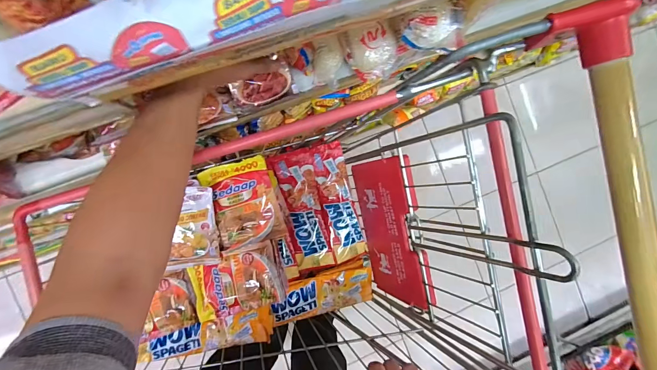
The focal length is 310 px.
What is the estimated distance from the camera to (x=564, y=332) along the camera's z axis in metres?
1.238

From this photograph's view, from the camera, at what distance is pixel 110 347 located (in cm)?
17.6

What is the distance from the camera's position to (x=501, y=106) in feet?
4.442

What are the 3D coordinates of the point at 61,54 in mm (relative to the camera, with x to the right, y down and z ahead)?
(-137, -67, 158)

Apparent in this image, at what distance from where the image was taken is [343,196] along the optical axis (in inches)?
25.23

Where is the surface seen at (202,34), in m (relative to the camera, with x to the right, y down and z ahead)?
(-0.076, -0.091, 0.184)

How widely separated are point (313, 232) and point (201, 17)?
0.495 metres

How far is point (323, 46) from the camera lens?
455mm

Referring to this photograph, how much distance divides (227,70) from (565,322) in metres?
1.548

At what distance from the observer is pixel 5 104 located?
229mm

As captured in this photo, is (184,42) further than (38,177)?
No

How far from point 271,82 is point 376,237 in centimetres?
33.4

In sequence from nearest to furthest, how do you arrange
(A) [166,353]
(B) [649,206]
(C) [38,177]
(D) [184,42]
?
(D) [184,42] → (B) [649,206] → (C) [38,177] → (A) [166,353]

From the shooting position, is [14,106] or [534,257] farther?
[534,257]

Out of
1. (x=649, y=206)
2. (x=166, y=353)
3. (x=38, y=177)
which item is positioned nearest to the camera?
(x=649, y=206)

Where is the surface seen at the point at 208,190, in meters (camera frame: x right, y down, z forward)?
(-0.194, 0.009, 0.495)

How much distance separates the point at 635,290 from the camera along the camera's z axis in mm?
288

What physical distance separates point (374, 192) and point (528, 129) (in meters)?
1.134

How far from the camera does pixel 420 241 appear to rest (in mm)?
486

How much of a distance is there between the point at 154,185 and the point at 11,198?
0.348m

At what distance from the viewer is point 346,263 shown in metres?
0.646

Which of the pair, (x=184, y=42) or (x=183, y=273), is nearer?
(x=184, y=42)

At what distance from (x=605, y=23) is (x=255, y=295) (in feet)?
1.790
